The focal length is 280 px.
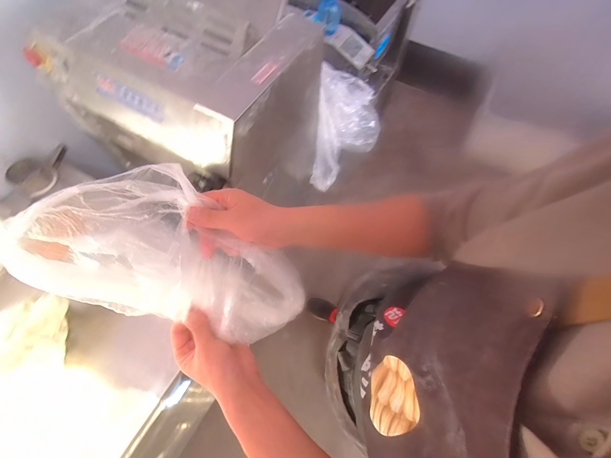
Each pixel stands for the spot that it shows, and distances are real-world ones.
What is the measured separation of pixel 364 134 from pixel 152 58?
68.9 cm

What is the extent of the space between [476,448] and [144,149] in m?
0.800

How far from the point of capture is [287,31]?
652 mm

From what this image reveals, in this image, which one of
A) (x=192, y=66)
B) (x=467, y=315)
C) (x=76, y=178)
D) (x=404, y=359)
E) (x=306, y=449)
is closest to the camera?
(x=467, y=315)

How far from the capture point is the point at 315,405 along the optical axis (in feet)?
4.403

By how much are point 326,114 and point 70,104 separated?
677 mm

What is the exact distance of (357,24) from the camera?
3.993 feet

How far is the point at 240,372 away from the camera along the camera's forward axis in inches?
14.55

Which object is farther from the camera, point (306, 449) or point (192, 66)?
point (192, 66)

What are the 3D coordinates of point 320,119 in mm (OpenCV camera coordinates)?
(48, -341, 864)

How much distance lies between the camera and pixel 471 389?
0.205m

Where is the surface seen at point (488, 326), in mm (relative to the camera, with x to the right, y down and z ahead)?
(150, 80, 229)

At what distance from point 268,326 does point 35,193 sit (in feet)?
3.283

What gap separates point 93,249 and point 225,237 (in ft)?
0.499

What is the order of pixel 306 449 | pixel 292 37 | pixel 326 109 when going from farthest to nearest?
pixel 326 109 > pixel 292 37 > pixel 306 449

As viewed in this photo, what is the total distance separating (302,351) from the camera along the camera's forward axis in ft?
4.588

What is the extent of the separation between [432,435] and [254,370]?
0.227 meters

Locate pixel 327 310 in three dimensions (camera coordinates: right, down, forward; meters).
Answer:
(0.113, 0.415, 1.415)

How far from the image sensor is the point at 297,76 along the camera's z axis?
648 mm

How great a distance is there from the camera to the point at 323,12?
1.161m

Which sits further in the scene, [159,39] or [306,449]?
[159,39]

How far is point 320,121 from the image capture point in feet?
2.847
